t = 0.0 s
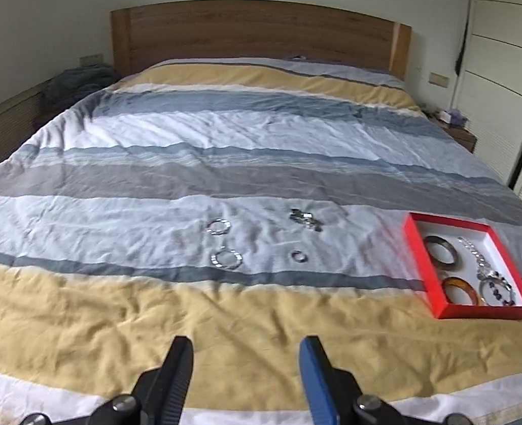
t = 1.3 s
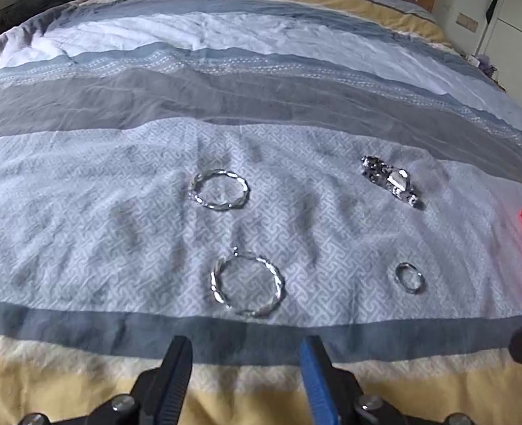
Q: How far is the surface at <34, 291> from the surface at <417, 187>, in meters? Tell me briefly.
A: Straight line: 0.30 m.
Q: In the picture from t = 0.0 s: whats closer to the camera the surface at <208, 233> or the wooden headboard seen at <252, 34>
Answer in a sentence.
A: It looks like the surface at <208, 233> is nearer.
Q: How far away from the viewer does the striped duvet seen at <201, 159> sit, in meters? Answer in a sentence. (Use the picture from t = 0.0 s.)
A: The depth is 0.70 m.
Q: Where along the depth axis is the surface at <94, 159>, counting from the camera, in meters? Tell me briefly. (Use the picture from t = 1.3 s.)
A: 0.22 m, roughly.
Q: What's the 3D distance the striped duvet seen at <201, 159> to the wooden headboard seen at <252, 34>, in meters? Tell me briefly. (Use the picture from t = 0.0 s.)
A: About 1.36 m.
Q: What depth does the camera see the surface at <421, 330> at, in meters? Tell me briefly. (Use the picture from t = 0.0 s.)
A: 0.35 m, roughly.
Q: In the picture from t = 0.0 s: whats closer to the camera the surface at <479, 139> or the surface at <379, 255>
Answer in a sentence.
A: That would be the surface at <379, 255>.
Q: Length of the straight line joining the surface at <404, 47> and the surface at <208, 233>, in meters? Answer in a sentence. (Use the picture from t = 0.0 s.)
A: It's about 1.94 m.
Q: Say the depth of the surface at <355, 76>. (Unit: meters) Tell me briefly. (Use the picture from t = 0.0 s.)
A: About 1.56 m from the camera.
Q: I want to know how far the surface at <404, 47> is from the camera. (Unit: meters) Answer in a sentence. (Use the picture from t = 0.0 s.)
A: The surface at <404, 47> sits about 1.68 m away.
